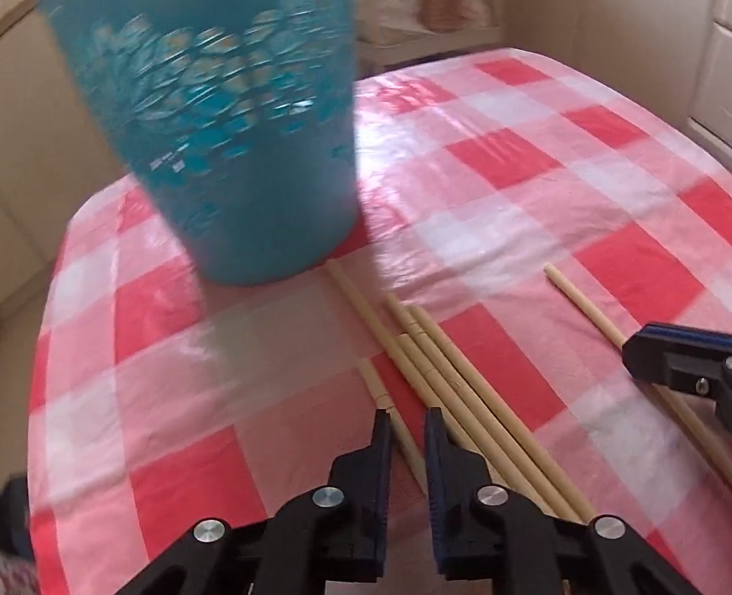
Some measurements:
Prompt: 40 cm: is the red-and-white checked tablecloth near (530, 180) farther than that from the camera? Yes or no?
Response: No

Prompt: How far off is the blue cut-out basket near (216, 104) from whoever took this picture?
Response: ~10.3 cm

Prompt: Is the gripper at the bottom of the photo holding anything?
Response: It doesn't clearly appear to be holding anything, though its jaws are close to some thin wooden sticks.

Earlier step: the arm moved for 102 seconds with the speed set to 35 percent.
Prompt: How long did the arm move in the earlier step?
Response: The arm moved for 102 seconds.

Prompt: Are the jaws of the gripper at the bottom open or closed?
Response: Slightly open, with a narrow gap

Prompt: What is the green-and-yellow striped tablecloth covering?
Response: The cloth is red-and-white checked; it covers a table.

